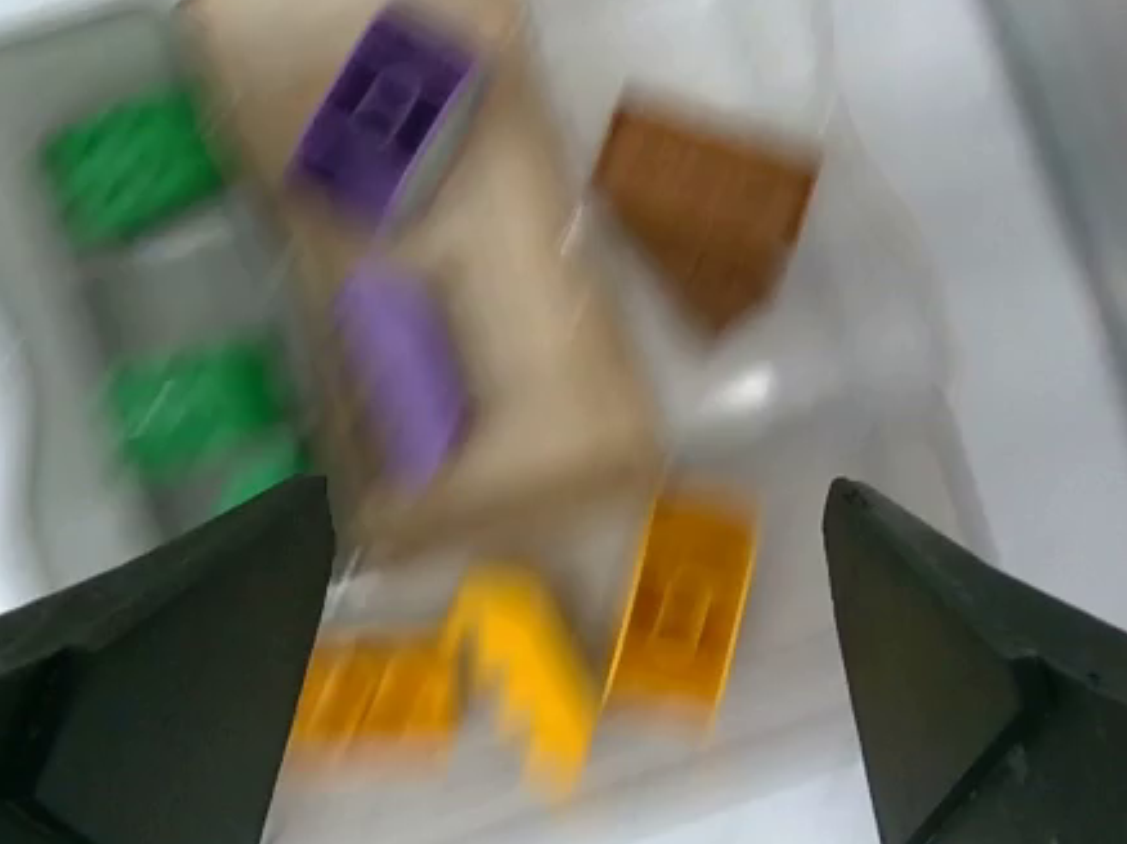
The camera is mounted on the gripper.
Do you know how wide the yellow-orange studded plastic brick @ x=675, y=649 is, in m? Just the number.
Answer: 0.032
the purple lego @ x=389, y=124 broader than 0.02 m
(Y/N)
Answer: Y
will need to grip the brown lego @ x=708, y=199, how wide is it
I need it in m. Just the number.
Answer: 0.058
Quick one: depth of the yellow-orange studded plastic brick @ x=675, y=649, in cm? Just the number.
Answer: 29.2
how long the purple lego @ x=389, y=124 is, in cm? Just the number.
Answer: 6.0
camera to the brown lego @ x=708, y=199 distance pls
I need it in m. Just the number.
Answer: 0.298
